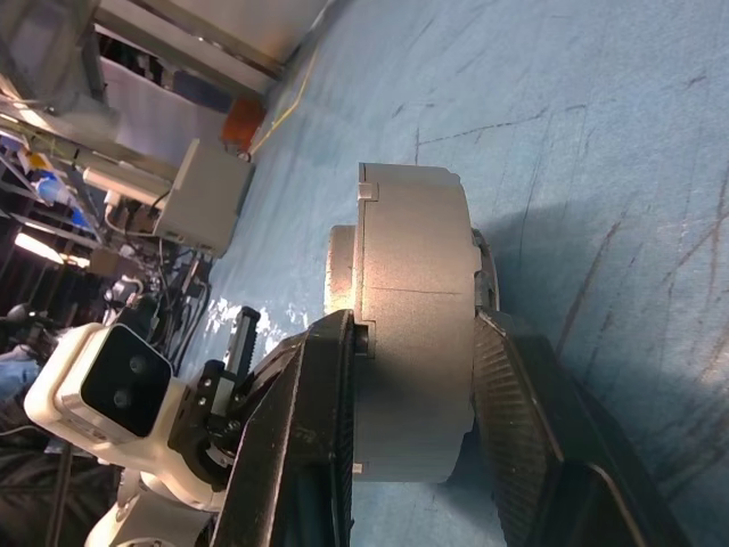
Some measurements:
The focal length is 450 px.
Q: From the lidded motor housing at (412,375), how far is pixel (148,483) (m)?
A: 0.231 m
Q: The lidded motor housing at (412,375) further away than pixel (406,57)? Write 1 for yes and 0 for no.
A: 0
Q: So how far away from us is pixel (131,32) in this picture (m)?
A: 0.907 m
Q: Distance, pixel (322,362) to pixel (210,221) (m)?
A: 0.787 m
